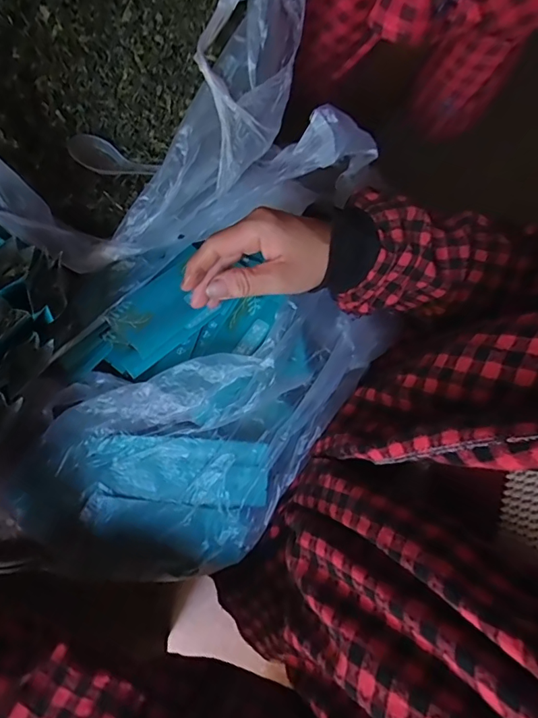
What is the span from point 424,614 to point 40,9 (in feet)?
1.673

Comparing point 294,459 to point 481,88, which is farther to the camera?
point 481,88

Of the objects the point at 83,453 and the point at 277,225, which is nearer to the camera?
the point at 277,225

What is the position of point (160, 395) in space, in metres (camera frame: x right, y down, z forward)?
(-0.097, 0.031, 0.399)

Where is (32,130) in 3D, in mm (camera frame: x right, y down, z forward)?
(-213, -206, 380)

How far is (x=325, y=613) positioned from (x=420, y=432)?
0.115 meters

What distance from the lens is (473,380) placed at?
11.75 inches

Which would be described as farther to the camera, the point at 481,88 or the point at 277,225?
the point at 481,88

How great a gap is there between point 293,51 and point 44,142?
232 mm

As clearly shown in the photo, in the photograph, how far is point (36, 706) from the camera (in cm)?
27.4

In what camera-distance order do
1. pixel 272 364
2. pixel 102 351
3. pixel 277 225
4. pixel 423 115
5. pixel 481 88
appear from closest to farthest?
pixel 277 225, pixel 272 364, pixel 102 351, pixel 481 88, pixel 423 115

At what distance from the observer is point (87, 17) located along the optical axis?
37.0 cm

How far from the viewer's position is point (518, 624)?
0.219m

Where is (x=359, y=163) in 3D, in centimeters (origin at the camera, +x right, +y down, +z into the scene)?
(8.1, -18.7, 45.9)

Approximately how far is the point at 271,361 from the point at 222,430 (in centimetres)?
7.7

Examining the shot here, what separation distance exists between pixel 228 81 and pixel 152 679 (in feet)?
1.481

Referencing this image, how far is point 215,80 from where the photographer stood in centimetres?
35.6

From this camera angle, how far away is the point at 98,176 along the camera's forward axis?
40.9 centimetres

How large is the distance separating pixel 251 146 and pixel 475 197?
1.095m

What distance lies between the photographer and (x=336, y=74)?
0.520 m

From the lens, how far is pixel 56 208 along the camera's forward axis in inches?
14.81

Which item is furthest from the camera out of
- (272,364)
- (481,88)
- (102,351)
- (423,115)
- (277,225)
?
(423,115)

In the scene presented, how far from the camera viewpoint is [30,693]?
275mm
